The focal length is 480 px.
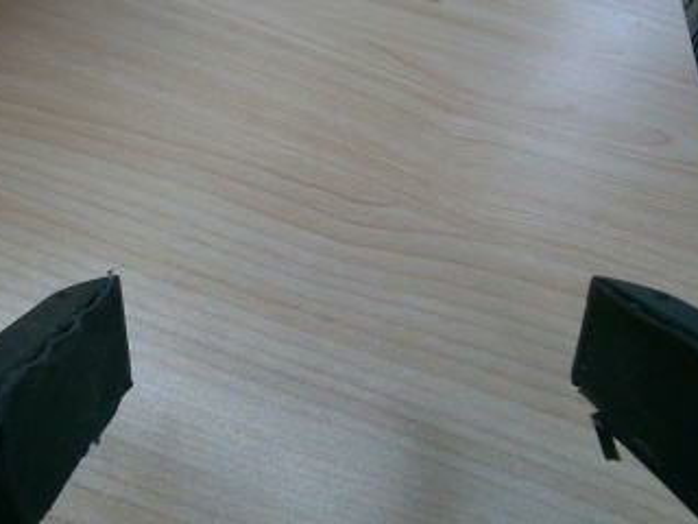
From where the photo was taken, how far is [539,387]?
154mm

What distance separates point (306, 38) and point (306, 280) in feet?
0.463

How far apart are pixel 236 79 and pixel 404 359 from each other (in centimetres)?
14.5

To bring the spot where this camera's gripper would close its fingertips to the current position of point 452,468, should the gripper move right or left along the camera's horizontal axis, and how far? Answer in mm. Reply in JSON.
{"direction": "right", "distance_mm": 30}

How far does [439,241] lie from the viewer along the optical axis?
179 millimetres

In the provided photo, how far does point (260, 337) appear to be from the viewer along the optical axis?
14.6cm

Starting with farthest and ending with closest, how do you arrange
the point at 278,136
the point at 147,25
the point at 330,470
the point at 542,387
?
1. the point at 147,25
2. the point at 278,136
3. the point at 542,387
4. the point at 330,470

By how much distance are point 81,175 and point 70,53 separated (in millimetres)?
77

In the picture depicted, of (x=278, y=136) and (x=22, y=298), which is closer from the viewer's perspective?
(x=22, y=298)

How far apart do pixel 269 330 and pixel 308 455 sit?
3.9 centimetres

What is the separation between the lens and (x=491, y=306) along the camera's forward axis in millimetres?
167

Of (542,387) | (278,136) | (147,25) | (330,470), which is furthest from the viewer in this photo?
(147,25)

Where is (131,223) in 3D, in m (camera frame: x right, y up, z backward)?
(-0.076, 0.013, -0.159)

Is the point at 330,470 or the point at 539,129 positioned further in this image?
the point at 539,129

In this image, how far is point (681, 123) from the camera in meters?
0.246

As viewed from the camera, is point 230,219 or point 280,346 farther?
point 230,219

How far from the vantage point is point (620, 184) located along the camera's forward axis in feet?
0.702

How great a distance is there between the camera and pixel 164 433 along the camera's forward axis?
125 mm

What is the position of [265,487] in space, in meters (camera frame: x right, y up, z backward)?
(-0.022, -0.059, -0.123)

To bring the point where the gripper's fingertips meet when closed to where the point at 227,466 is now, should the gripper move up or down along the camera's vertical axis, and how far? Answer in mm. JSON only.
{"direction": "down", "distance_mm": 48}

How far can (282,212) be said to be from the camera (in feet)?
0.570

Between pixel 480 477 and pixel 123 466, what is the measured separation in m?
0.097

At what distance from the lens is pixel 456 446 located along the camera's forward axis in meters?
0.139

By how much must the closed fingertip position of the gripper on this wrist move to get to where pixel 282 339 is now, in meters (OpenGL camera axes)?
(-0.020, -0.018, -0.034)

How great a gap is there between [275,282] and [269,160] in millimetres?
56

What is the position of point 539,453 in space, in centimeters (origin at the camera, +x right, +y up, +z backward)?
(5.5, -5.5, -14.2)

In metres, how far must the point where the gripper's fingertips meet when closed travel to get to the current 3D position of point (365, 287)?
0.050
